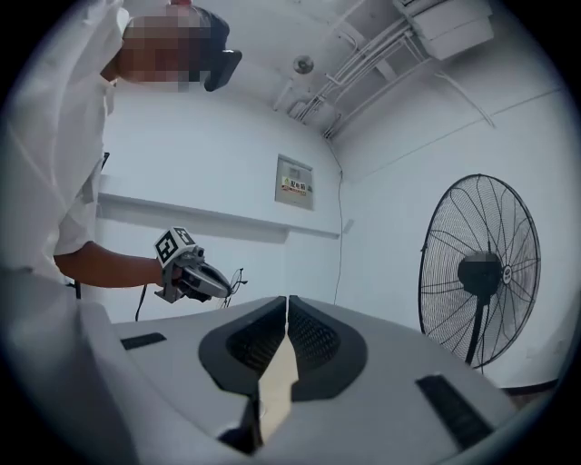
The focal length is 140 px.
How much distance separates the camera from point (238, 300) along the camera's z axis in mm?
1060

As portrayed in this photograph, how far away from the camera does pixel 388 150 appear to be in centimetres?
121.0

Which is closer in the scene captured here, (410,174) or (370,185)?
(410,174)

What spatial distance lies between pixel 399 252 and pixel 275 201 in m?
1.25

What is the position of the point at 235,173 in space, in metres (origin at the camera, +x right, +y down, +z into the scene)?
(-0.492, -0.515, 1.093)

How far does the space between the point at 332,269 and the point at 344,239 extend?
0.41m

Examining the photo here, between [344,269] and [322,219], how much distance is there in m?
0.65

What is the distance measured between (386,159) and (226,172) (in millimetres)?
1636

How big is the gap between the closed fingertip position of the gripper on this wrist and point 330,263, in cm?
149.7

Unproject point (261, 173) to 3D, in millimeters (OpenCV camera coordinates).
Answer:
(-284, -549, 1220)

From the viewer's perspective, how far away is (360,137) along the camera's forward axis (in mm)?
1521

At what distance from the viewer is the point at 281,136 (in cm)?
144.6

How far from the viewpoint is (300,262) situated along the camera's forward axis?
4.335 ft

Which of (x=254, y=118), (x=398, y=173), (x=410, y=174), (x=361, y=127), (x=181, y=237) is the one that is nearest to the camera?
(x=181, y=237)

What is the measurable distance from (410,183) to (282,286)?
1584 mm

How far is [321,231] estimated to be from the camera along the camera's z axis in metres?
1.46

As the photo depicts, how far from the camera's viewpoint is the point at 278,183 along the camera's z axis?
1.32 m

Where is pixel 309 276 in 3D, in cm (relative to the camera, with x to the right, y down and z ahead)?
(16.9, 44.3, 133.5)

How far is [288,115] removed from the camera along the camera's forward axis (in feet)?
5.22

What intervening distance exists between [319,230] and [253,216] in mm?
692

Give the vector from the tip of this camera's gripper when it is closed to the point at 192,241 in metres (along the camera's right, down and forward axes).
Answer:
(-0.235, -0.032, 0.183)

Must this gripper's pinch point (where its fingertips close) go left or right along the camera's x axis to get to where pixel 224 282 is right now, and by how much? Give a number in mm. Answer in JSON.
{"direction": "left", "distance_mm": 150}

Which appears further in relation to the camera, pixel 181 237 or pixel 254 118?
pixel 254 118

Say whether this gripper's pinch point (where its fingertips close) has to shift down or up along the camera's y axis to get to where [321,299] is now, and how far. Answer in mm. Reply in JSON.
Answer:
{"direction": "down", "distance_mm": 654}

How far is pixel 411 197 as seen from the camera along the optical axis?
1017mm

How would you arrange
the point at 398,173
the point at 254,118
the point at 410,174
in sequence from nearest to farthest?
the point at 410,174, the point at 398,173, the point at 254,118

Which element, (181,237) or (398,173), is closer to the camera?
(181,237)
